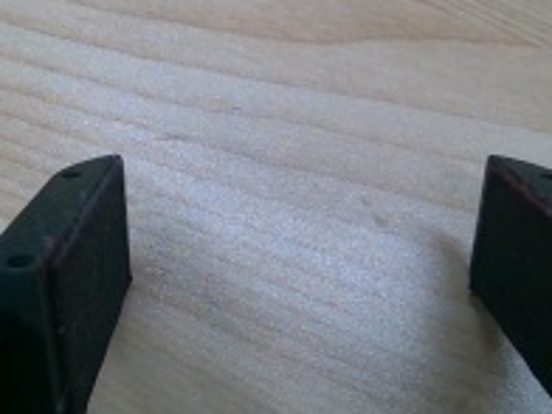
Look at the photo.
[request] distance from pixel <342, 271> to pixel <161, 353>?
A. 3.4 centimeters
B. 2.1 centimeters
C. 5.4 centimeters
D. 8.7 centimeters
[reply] A.
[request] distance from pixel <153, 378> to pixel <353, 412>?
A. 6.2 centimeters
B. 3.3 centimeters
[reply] B.
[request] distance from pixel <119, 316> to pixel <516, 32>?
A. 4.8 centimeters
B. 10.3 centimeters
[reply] B.
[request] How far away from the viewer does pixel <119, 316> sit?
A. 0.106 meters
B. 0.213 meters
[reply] A.
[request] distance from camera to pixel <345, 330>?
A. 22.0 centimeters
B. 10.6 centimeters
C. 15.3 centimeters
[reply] B.
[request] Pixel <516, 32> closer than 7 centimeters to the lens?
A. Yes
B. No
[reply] B.
